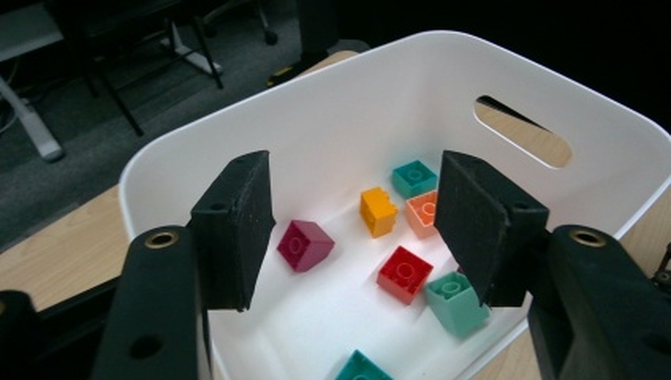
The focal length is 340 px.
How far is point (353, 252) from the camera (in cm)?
30.2
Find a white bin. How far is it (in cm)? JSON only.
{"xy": [371, 114], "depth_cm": 28.6}
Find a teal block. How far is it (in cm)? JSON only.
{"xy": [450, 295], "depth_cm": 25.1}
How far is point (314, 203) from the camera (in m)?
0.31
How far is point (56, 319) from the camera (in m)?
0.07
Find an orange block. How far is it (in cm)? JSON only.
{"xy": [379, 211], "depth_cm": 29.2}
